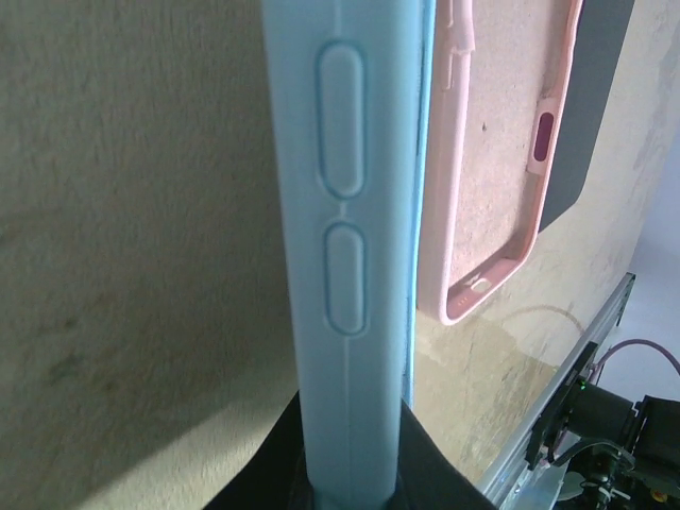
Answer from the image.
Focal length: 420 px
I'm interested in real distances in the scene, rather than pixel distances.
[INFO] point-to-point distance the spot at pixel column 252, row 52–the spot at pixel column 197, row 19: 1.1 centimetres.
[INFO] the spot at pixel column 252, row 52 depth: 7.2 centimetres.
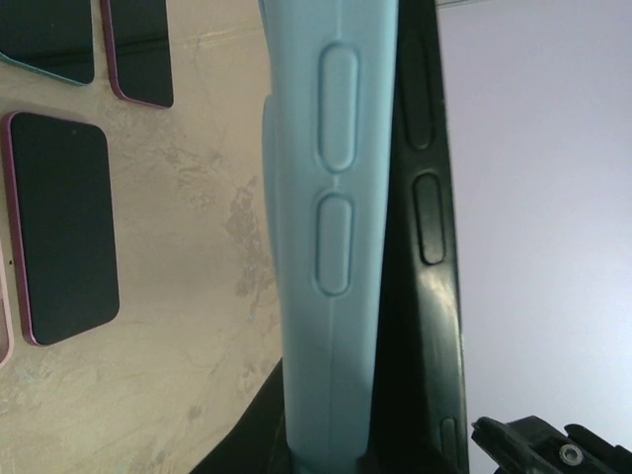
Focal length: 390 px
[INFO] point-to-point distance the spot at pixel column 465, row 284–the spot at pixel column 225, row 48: 55.3 centimetres.
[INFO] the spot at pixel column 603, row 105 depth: 63.1 centimetres.
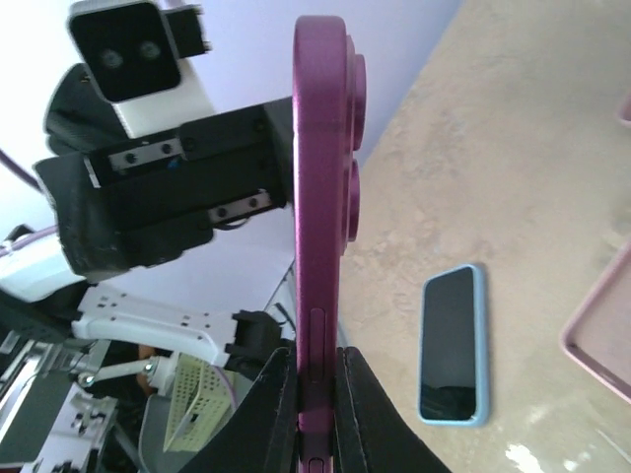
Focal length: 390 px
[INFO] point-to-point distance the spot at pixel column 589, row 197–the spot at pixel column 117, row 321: 51.9 centimetres.
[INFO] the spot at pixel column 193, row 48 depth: 20.1 centimetres.
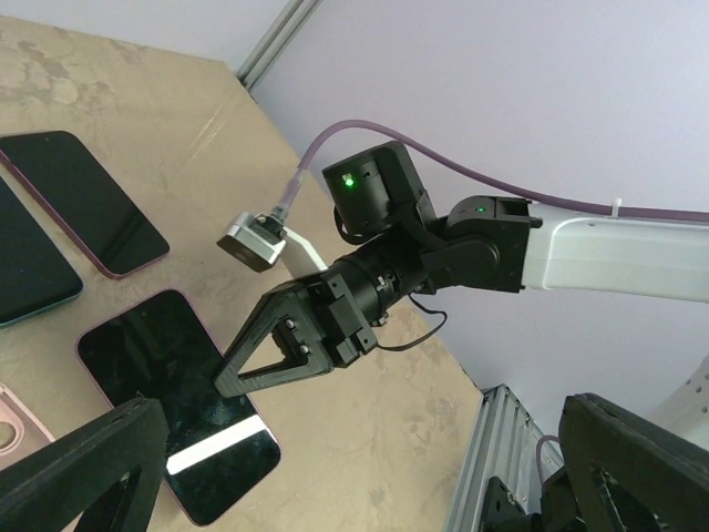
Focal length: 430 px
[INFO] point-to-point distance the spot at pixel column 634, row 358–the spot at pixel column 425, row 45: 59.0 centimetres.
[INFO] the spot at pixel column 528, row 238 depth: 30.6 centimetres.
